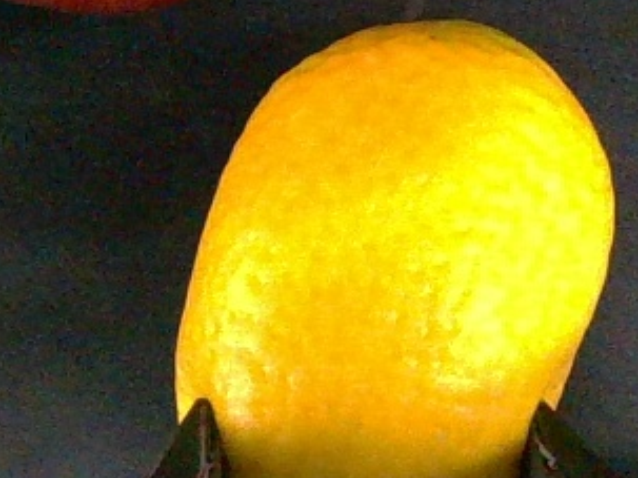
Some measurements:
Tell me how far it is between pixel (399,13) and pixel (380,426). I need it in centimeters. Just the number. 8.1
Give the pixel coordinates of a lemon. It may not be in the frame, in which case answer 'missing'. (388,319)
